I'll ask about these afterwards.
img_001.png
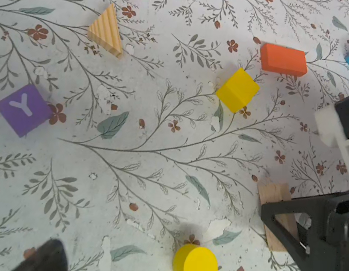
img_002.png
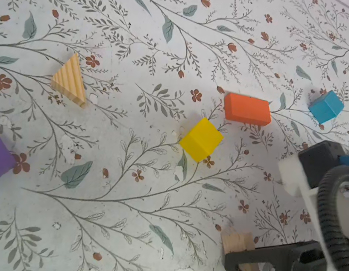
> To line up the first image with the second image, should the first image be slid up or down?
down
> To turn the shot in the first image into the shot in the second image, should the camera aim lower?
no
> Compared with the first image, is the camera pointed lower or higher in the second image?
higher
